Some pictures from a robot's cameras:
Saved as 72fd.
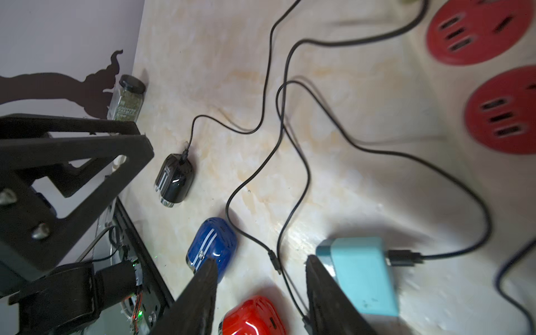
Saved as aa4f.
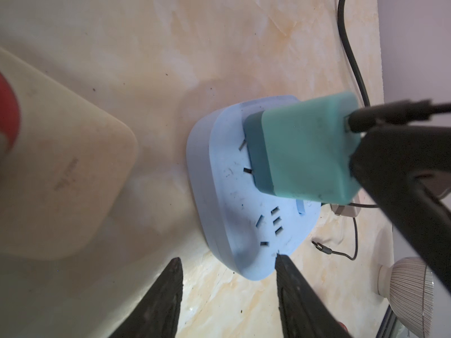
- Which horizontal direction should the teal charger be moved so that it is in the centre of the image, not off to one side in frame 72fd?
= left
